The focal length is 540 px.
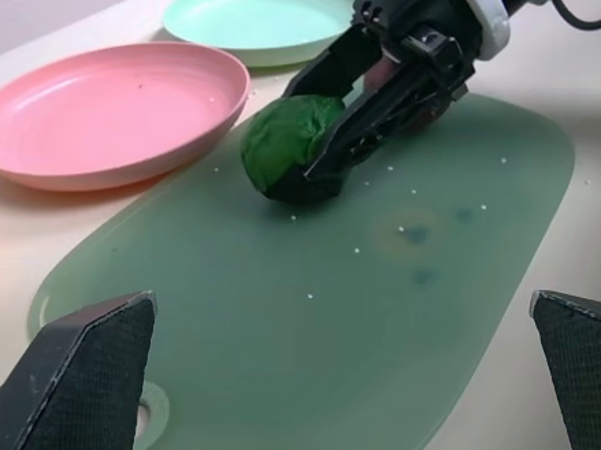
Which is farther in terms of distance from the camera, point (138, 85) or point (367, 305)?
point (138, 85)

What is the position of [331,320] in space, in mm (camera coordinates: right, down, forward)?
(14, 43, 240)

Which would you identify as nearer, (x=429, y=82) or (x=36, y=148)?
(x=429, y=82)

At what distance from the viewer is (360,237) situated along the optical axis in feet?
0.921

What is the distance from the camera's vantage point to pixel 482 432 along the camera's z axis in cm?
19.6

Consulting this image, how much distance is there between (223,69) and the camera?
0.421 m

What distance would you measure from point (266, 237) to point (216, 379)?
89 millimetres

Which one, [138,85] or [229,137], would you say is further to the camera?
[138,85]

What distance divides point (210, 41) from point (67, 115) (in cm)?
15.0

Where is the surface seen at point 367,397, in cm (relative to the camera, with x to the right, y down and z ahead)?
(2.6, 6.8, 21.0)

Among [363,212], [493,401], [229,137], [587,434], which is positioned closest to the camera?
[587,434]

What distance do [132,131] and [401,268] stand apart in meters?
0.225

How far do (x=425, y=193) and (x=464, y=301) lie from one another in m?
0.080

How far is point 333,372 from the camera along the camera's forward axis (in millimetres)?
219

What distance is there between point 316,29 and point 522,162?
26.0cm

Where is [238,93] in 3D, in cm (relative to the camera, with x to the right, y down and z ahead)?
(-4.4, -9.3, 39.2)

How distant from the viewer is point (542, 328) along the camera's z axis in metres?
0.098

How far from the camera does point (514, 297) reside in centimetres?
24.7

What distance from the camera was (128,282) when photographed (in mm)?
269

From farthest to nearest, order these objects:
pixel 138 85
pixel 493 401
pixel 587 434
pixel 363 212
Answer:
pixel 138 85 → pixel 363 212 → pixel 493 401 → pixel 587 434

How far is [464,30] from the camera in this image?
27.1cm

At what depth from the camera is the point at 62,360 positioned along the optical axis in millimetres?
67

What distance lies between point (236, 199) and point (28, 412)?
0.844ft
